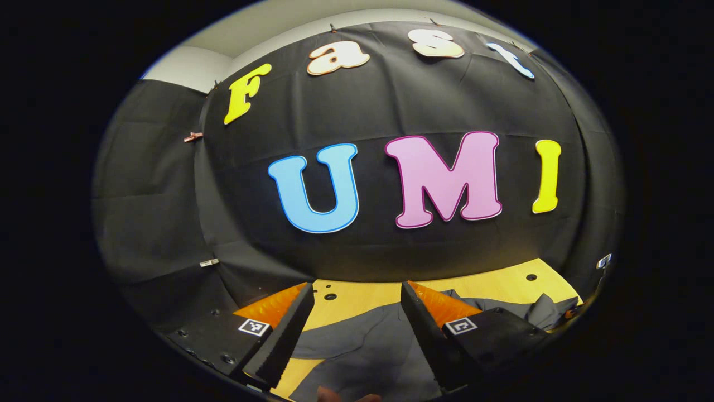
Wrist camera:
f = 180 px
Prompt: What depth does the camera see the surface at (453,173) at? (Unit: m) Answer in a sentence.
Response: I'd estimate 0.45 meters.

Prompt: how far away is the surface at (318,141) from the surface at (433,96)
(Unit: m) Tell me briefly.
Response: Best guess: 0.40 meters.

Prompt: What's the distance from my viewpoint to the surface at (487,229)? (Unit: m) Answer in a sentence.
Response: It's 0.48 meters away.

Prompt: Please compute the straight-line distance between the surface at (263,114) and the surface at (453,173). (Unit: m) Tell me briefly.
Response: Roughly 0.72 meters.

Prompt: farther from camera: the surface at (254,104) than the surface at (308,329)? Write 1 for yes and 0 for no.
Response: 1

